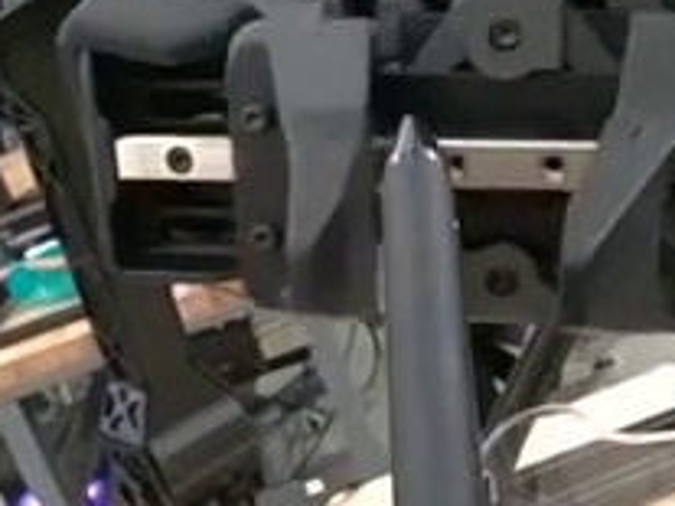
Estimate the distance that separates point (177, 409) and point (640, 40). Report lengths in cm. Leave out the unit. -> 43
Depth-wise, which is further back, point (177, 409) or the dark slim stick @ (412, 396)? -> point (177, 409)
Is point (167, 99) or is point (415, 331) the farther one from the camera? -> point (167, 99)
At what distance from the camera does point (259, 122) appear in cm? Leave out the unit. -> 22
Is point (640, 40) nearer to the camera than point (611, 474), or the other way round? -> point (640, 40)
